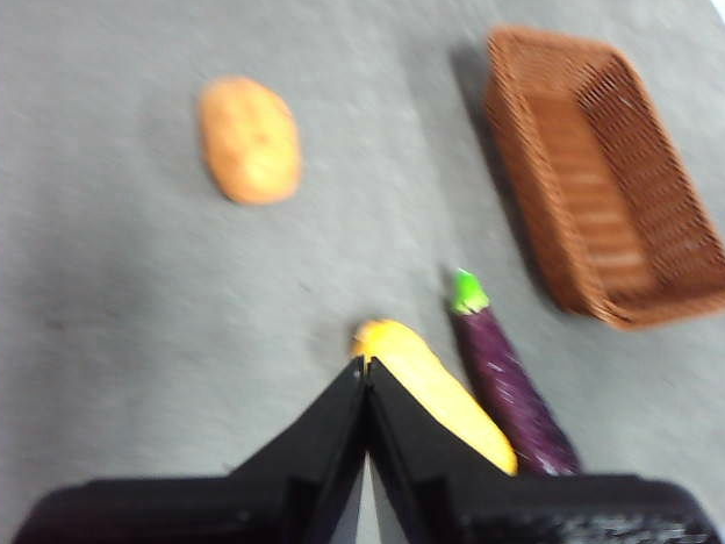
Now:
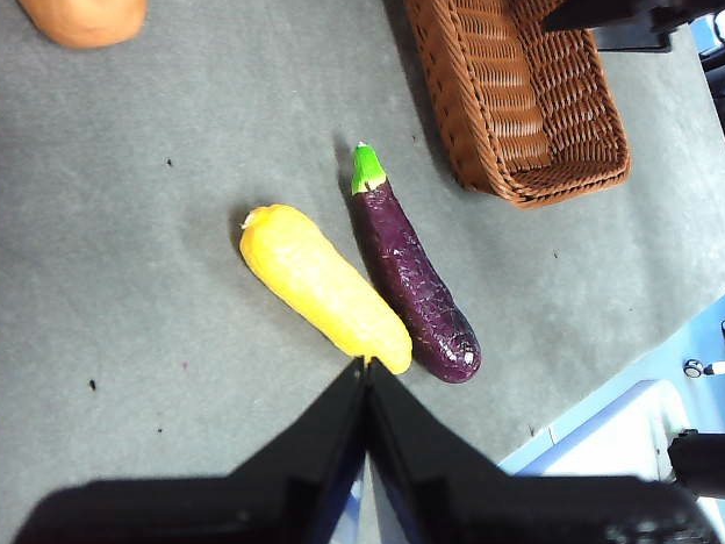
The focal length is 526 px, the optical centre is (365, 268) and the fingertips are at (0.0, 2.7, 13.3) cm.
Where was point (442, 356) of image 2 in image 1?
[543, 471]
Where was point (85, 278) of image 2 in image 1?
[233, 378]
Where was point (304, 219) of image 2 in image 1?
[412, 334]
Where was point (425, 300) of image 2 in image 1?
[527, 415]
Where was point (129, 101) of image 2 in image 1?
[280, 242]
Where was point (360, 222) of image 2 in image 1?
[464, 341]
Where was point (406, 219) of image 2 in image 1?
[506, 339]
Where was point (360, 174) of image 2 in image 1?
[461, 298]
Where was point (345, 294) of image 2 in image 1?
[448, 404]
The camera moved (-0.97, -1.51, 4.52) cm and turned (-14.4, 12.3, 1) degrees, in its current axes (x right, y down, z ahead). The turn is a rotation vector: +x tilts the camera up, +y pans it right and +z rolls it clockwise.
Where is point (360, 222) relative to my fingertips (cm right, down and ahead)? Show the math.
Same point in image 1: (464, 341)
Lens distortion: small
With the camera's turn undone = (464, 341) rotated by (14.4, -12.3, -1) degrees = (349, 207)
Shift in y = 207 − 222 = -15 px
Pixels from centre = 207 − 268 = -61 px
Depth = (focal length × move down − pixels from centre × move ahead) / shift = (526 × (-1.51) − (-61) × 4.52) / (-15) = (-794.26 − (-275.72)) / (-15) = -518.54 / (-15) = 34.6 cm
Right of the camera = (x − centre x) × depth / focal length = (360 − 365) × 34.6 / 526 = -0.3 cm
Down from the camera = (y − centre y) × depth / focal length = (222 − 268) × 34.6 / 526 = -3.0 cm
From the fingertips = (right, down, depth) − fingertips = (-0.3, -3.0, 34.6) − (0.0, 2.7, 13.3) = (-0.3, -5.7, 21.3) cm
Between the fingers? no
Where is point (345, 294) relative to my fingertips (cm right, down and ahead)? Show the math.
Same point in image 1: (448, 404)
Lens distortion: small
With the camera's turn undone = (448, 404) rotated by (14.4, -12.3, -1) degrees = (334, 267)
Shift in y = 267 − 294 = -27 px
Pixels from centre = 267 − 268 = -1 px
Depth = (focal length × move down − pixels from centre × move ahead) / shift = (526 × (-1.51) − (-1) × 4.52) / (-27) = (-794.26 − (-4.52)) / (-27) = -789.74 / (-27) = 29.2 cm
Right of the camera = (x − centre x) × depth / focal length = (345 − 365) × 29.2 / 526 = -1.1 cm
Down from the camera = (y − centre y) × depth / focal length = (294 − 268) × 29.2 / 526 = 1.4 cm
From the fingertips = (right, down, depth) − fingertips = (-1.1, 1.4, 29.2) − (0.0, 2.7, 13.3) = (-1.1, -1.3, 15.9) cm
Between the fingers? no
